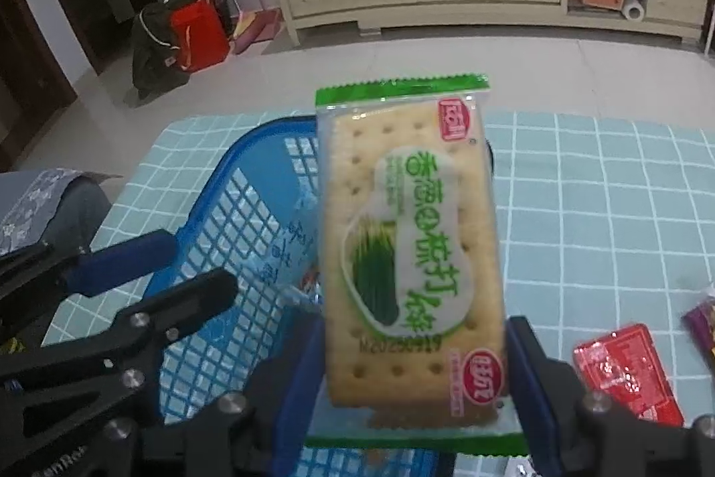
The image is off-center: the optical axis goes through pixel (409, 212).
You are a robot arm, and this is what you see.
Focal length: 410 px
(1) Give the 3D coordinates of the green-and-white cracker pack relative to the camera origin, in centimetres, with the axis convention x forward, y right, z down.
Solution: (11.6, -0.1, 1.4)
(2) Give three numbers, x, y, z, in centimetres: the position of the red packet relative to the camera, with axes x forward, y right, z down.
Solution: (22.6, 13.6, 10.1)
